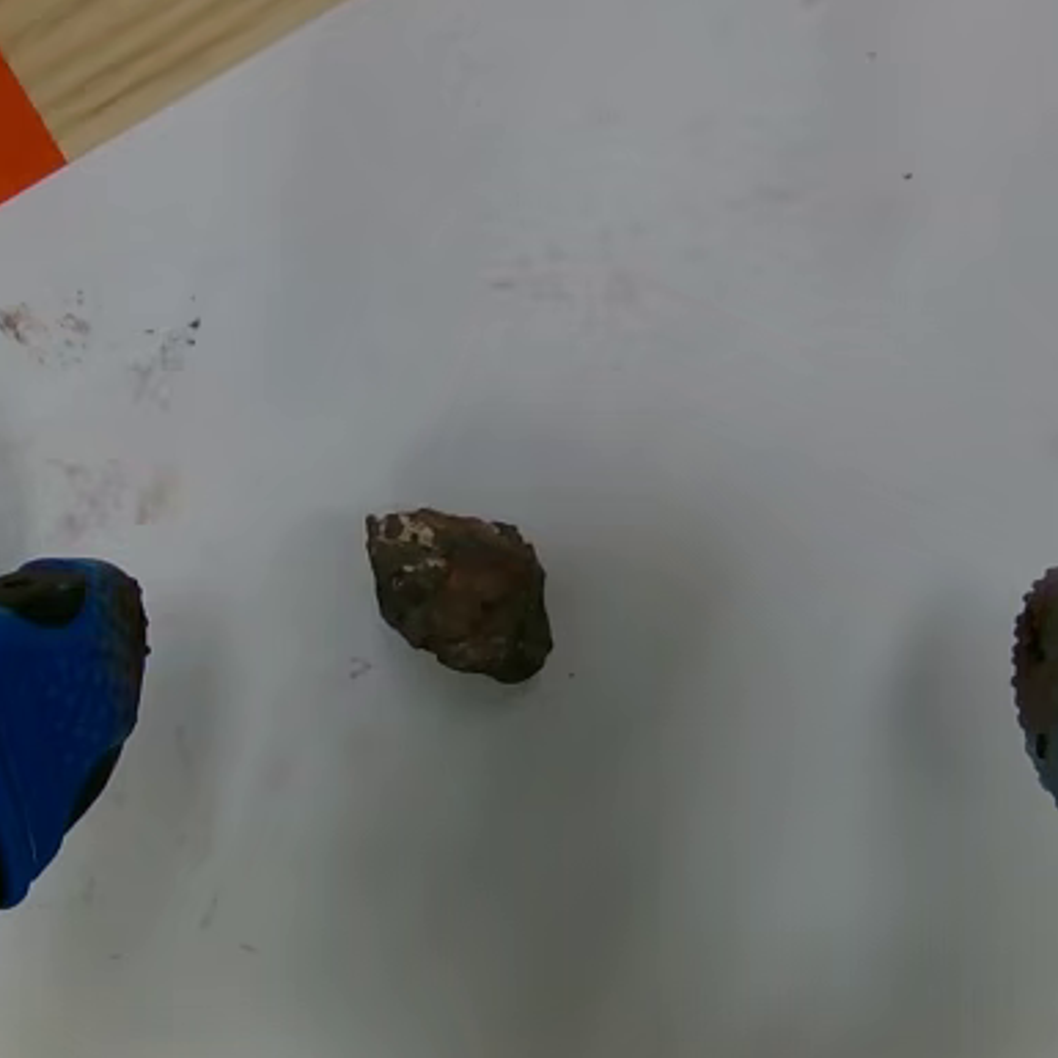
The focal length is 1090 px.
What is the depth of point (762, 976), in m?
0.18
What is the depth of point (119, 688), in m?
0.11
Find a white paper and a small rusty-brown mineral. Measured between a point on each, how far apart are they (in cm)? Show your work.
White paper: pixel (729, 262), depth ≈ 13.6 cm
Small rusty-brown mineral: pixel (460, 578), depth ≈ 13.1 cm
Difference in the image plane ≈ 5.2 cm
Depth difference = 13.6 - 13.1 = 0.5 cm
Total distance = sqrt(difference in the image plane^2 + depth difference^2) = sqrt(5.2^2 + 0.5^2) = 5.2 cm
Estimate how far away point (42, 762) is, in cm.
9.5
